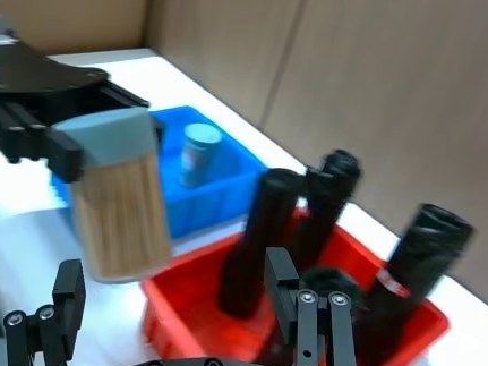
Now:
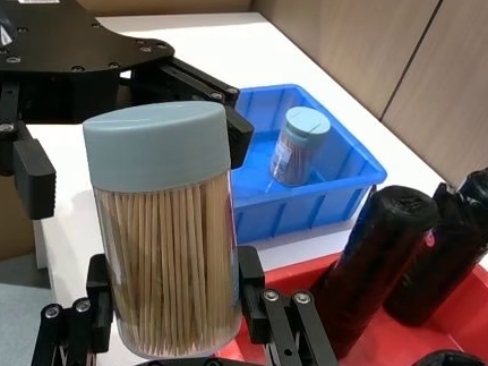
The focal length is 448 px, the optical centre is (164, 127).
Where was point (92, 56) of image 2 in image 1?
[54, 81]
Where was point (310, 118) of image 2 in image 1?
[205, 131]
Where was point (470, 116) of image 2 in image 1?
[324, 119]
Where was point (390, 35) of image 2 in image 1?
[259, 60]
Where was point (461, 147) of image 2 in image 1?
[321, 144]
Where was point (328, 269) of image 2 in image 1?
[235, 245]
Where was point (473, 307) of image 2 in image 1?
[340, 259]
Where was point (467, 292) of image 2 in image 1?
[335, 249]
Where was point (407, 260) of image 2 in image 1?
[289, 222]
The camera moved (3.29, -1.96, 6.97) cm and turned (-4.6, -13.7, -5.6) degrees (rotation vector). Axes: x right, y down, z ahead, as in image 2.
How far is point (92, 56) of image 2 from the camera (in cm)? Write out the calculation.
Same point in image 1: (54, 81)
Lens distortion: small
Without the rotation = (54, 81) rotated by (4.6, 13.7, 5.6) degrees = (169, 41)
Shift in x = 169 - 92 = 77 px
Pixels from centre = 169 - 164 = 5 px
Depth = (focal length * move right - pixels from centre * move ahead) / shift = (448 * 3.29 - 5 * 6.97) / 77 = (1473.92 - 34.85) / 77 = 1439.07 / 77 = 18.7 cm
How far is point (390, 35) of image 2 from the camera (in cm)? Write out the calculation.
Same point in image 1: (259, 60)
Lens distortion: small
Without the rotation = (259, 60) rotated by (4.6, 13.7, 5.6) degrees = (391, 31)
Shift in y = 31 - 35 = -4 px, too small to triangulate
Estimated depth ~ 61.9 cm
